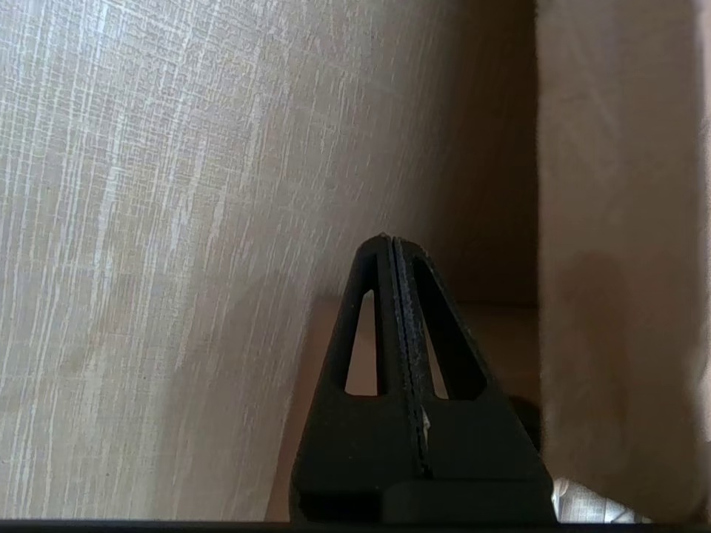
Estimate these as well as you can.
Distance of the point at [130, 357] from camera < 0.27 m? Yes
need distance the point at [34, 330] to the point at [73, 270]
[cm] 3.0
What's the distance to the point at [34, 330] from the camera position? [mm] 197
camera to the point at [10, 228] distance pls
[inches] 7.4
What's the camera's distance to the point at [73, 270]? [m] 0.200
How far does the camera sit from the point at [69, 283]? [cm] 20.0
